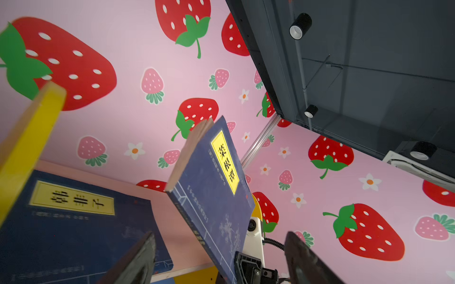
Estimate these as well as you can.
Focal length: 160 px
the navy book located at (207, 189) left or right of hand ... left
the navy book located at (207, 189) camera distance ... 18cm
